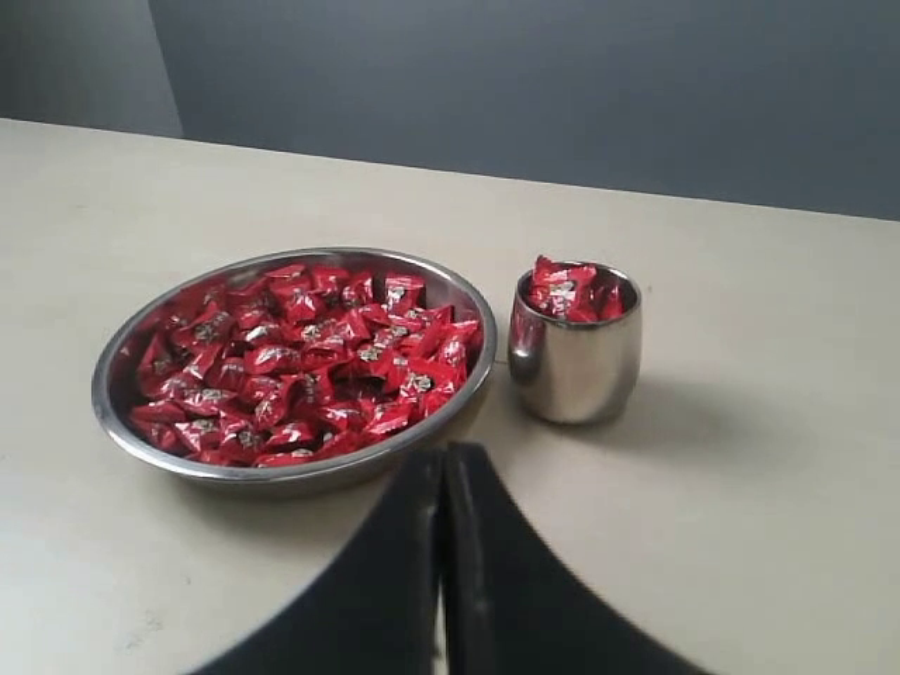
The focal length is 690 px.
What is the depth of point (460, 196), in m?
0.674
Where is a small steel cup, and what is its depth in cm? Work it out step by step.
Position in the image: (574, 370)
Edges: (508, 343), (640, 343)
Apparent size = 640 - 508 = 132 px
Actual size ≈ 7.1 cm
Distance = focal length · actual size / apparent size = 690 · 7.1 / 132 = 37.1 cm
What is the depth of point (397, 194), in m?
0.683
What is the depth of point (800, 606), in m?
0.298
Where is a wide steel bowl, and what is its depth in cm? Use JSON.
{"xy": [120, 432], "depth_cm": 34.8}
